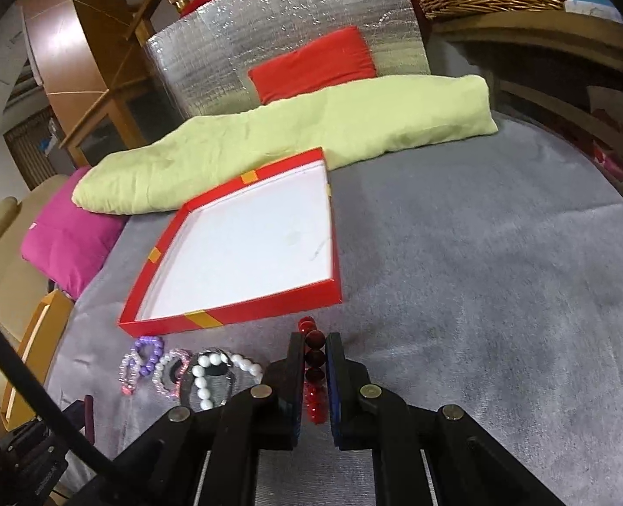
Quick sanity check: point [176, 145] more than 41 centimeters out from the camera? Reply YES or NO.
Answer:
YES
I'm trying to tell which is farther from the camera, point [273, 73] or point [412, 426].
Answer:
point [273, 73]
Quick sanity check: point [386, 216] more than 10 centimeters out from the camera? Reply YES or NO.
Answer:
YES
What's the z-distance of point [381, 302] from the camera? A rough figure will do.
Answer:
20 centimeters
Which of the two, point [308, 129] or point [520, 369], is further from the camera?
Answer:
point [308, 129]
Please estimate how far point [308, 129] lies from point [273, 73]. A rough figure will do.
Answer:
55 centimeters
